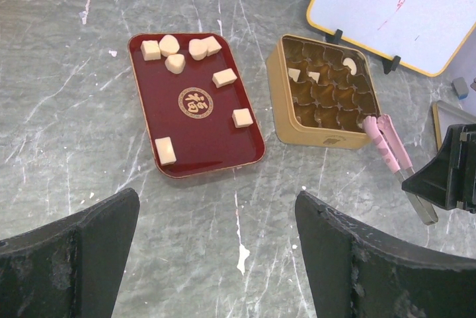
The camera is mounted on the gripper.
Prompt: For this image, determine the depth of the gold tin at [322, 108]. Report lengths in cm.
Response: about 46.7 cm

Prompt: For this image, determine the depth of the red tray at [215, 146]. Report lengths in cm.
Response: about 43.1 cm

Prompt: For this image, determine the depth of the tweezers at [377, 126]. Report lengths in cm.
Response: about 44.7 cm

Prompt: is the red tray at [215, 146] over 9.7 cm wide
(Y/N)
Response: Y

